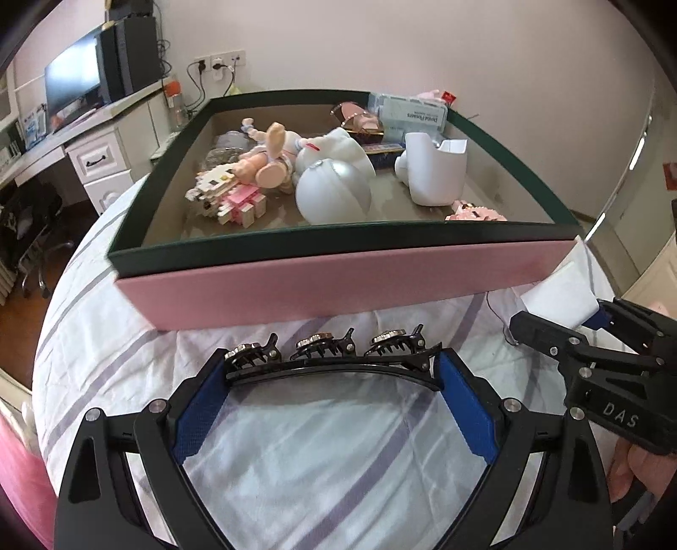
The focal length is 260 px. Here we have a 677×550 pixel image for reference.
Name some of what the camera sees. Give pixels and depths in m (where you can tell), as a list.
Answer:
- monitor [72, 85]
- silver-white ball toy [334, 194]: 0.132 m
- doll [271, 156]: 0.146 m
- pink box [338, 280]: 0.109 m
- black hair clip bar [334, 360]: 0.103 m

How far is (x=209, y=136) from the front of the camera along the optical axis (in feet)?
0.692

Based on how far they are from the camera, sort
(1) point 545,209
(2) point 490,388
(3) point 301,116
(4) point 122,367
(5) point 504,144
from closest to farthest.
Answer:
(2) point 490,388
(4) point 122,367
(1) point 545,209
(3) point 301,116
(5) point 504,144

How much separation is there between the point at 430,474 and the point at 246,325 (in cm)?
11.5

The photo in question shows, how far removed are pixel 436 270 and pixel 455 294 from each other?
3.7 cm

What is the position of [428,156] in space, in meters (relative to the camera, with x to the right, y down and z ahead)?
(0.067, -0.085, 0.159)

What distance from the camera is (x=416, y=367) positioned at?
10.6 centimetres

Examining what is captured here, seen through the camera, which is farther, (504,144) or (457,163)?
(504,144)

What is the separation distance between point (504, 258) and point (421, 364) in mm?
76

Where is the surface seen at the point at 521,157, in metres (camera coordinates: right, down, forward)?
(1.320, -0.846, 1.311)

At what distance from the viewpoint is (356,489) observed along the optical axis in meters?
0.081

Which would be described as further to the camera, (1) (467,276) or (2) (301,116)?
(2) (301,116)

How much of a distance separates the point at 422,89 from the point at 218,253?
1432 millimetres

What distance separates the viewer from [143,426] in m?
0.053

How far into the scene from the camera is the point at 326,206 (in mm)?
135

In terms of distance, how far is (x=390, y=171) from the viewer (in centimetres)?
22.1

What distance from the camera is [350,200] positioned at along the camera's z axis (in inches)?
5.33

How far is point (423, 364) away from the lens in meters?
0.106
